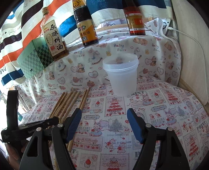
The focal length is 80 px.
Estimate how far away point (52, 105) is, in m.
0.284
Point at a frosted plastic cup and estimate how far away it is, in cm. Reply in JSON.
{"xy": [121, 75], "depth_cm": 17.5}
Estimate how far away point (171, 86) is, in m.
0.212
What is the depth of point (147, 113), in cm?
16.2
